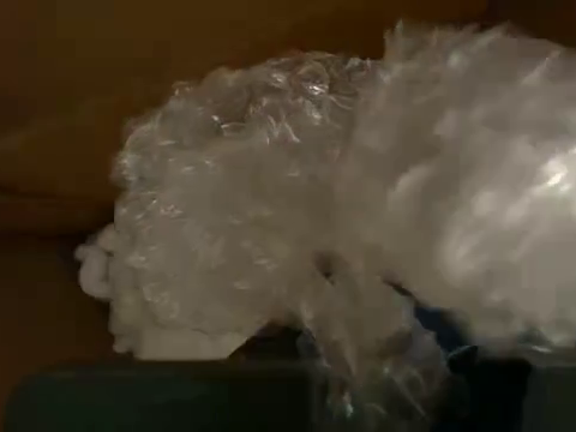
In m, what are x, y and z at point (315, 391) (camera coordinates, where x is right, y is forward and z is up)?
(0.002, 0.035, -0.016)

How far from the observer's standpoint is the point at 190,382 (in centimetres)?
3.5

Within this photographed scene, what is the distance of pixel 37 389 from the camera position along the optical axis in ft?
0.119

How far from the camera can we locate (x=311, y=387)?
3.4 centimetres

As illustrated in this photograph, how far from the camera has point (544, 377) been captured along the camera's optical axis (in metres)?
0.032

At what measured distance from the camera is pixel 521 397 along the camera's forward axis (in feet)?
0.109

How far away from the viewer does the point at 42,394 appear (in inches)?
1.43

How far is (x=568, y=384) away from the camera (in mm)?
32

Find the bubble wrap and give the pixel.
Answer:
(369,359)

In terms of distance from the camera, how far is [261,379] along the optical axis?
0.035 m
